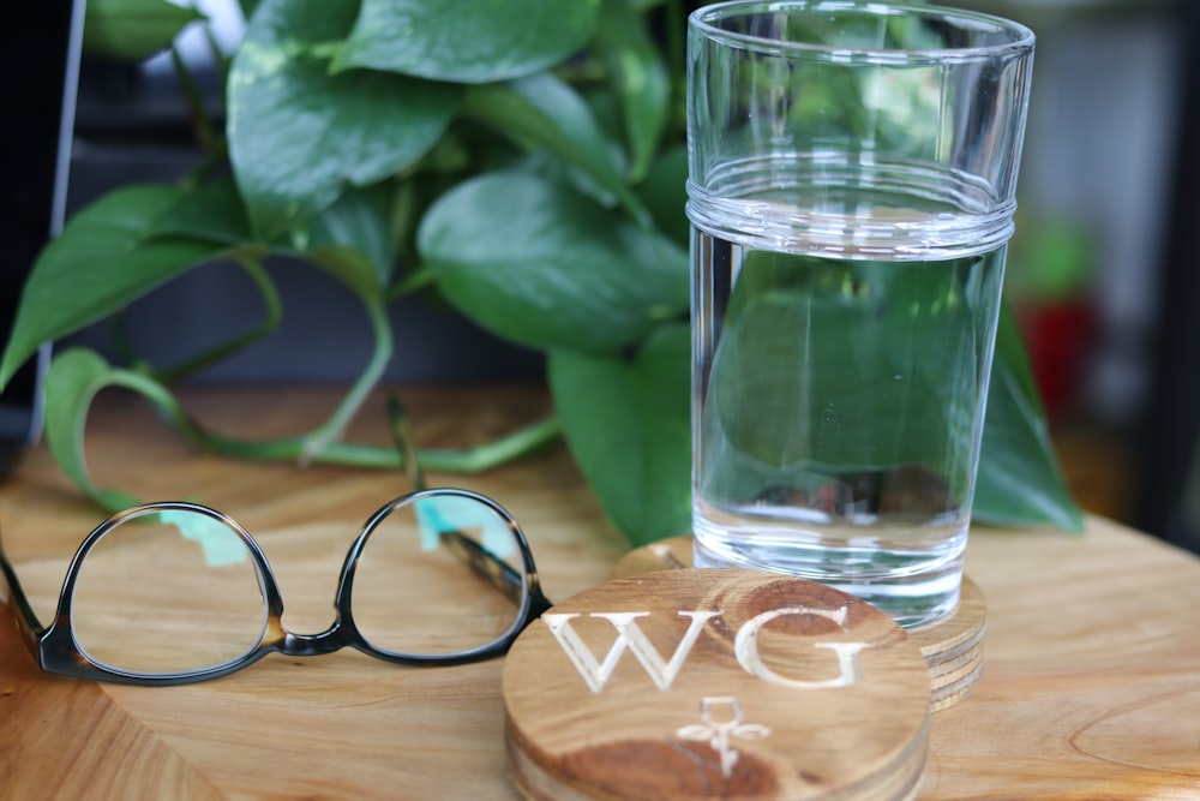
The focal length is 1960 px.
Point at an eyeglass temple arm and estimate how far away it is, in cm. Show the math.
Location: (453, 538)
Edge pixels: (388, 396), (541, 610)
Size in pixels = √((541 − 388)² + (610 − 396)²) = 263 px
Physical size ≈ 7.0 cm
Distance = focal length × physical size / size in pixels = 1960 × 7.0 / 263 = 52.2 cm
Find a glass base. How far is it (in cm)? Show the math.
Location: (853, 571)
Edge pixels: (693, 547), (959, 587)
Size in pixels = √((959 − 693)² + (587 − 547)²) = 269 px
Physical size ≈ 6.6 cm
Distance = focal length × physical size / size in pixels = 1960 × 6.6 / 269 = 48.1 cm
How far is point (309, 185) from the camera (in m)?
0.526
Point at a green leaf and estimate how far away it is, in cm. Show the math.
Location: (550, 264)
Edge pixels: (420, 226), (687, 305)
Size in pixels = √((687 − 420)² + (305 − 226)²) = 278 px
Physical size ≈ 8.1 cm
Distance = focal length × physical size / size in pixels = 1960 × 8.1 / 278 = 57.1 cm
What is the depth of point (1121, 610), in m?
0.516
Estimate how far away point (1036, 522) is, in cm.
55.4
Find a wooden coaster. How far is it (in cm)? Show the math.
Location: (933, 641)
Edge pixels: (630, 551), (979, 656)
Size in pixels = √((979 − 630)² + (656 − 551)²) = 364 px
Physical size ≈ 8.8 cm
Distance = focal length × physical size / size in pixels = 1960 × 8.8 / 364 = 47.4 cm
